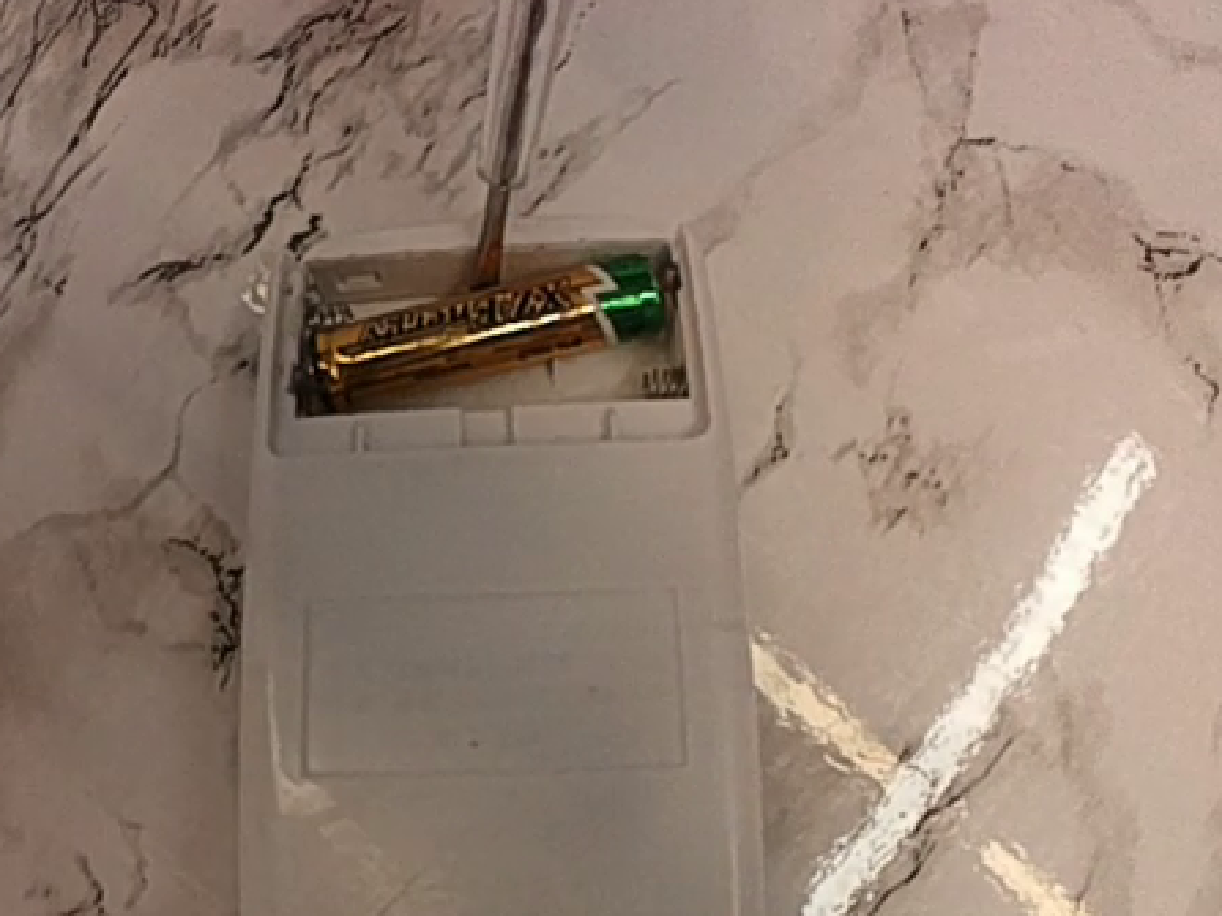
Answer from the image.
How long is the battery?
4.6 centimeters.
